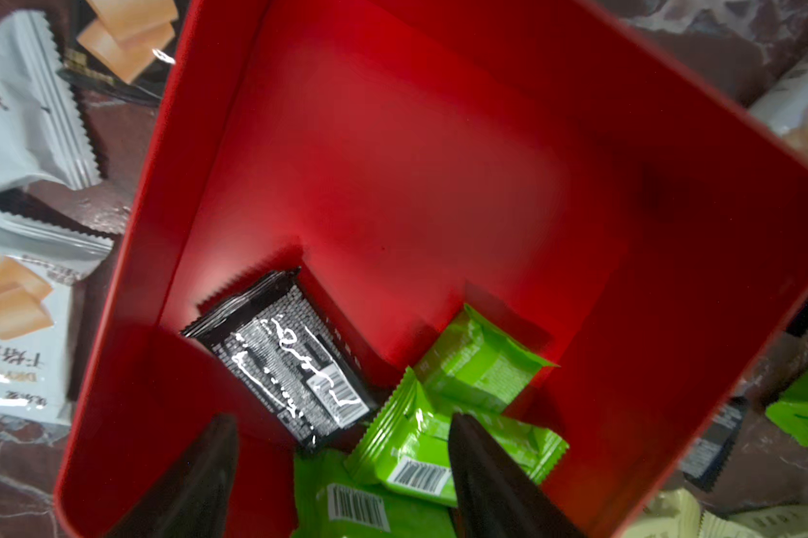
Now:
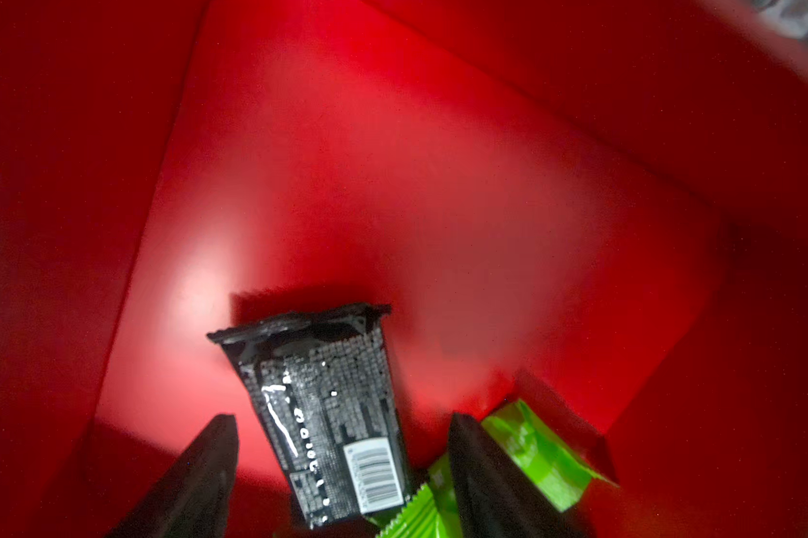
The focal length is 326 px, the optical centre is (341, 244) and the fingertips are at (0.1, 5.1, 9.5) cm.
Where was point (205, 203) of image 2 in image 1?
[241, 182]
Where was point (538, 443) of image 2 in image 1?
[484, 335]
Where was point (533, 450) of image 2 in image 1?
[479, 340]
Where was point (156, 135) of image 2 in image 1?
[218, 123]
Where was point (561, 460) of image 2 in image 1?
[509, 349]
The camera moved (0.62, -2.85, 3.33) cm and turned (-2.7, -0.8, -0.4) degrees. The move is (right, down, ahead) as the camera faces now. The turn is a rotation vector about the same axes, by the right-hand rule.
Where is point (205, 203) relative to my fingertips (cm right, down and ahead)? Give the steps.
Same point in image 1: (241, 182)
Lens distortion: small, but non-square pixels can throw off triangulation
Estimated depth ≈ 9.5 cm
Right of the camera = (x − centre x) × depth / focal length = (205 − 341) × 9.5 / 326 = -4.0 cm
Down from the camera = (y − centre y) × depth / focal length = (203 − 244) × 9.5 / 326 = -1.2 cm
From the fingertips = (right, down, depth) − fingertips = (-4.0, -1.2, 9.5) − (0.1, 5.1, 9.5) = (-4.1, -6.3, 0.0) cm
If I closed now, would that point be between the fingertips? no
